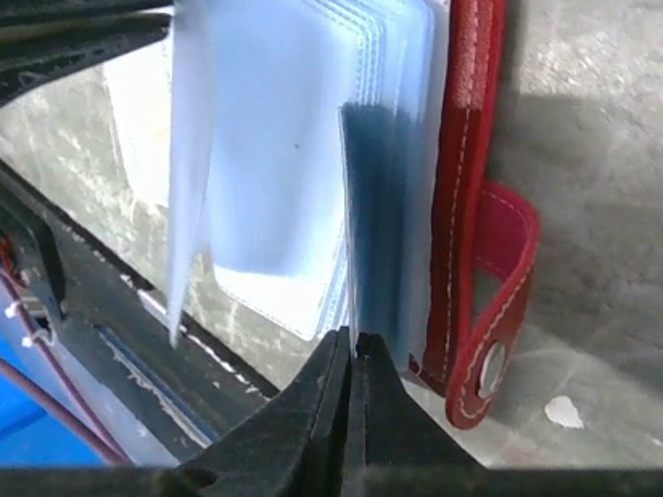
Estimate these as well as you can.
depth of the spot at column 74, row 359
That's 488 mm.

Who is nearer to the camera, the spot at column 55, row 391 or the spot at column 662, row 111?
The spot at column 662, row 111 is nearer.

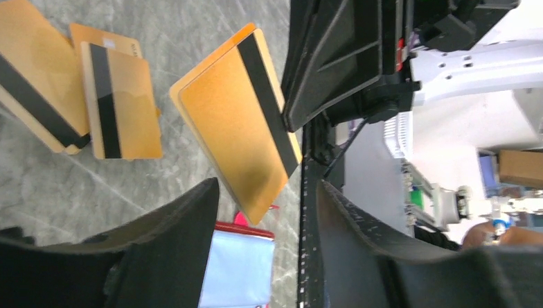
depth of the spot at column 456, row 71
That's 371 mm.

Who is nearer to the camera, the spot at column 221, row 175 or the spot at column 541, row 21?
The spot at column 221, row 175 is nearer.

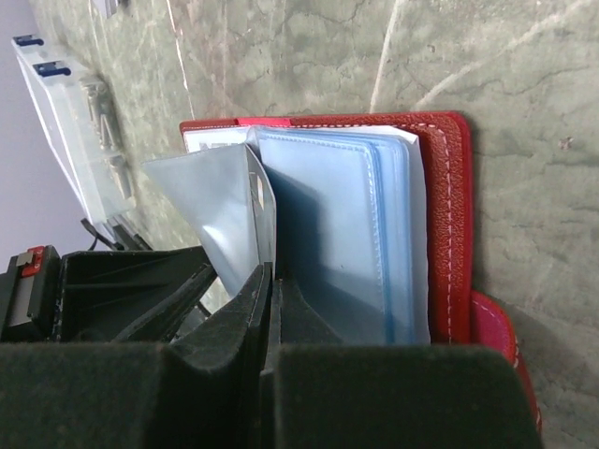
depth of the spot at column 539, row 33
That's 68 mm.

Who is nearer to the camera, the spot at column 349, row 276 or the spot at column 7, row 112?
The spot at column 349, row 276 is nearer.

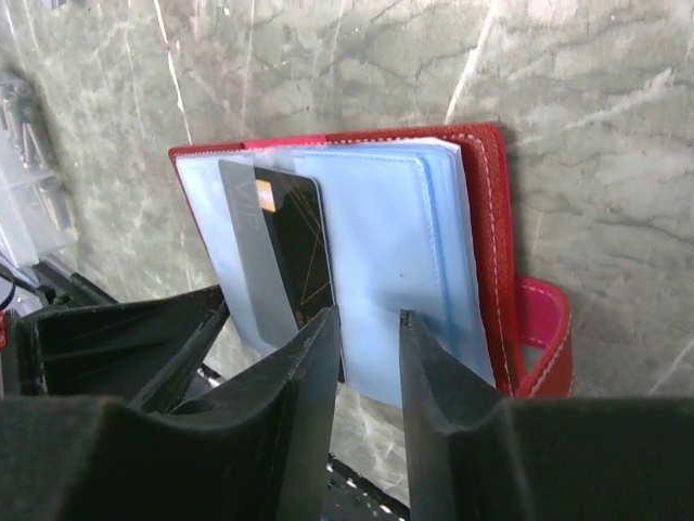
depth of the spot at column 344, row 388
That's 210 mm.

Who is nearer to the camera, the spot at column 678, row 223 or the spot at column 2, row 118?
The spot at column 678, row 223 is nearer.

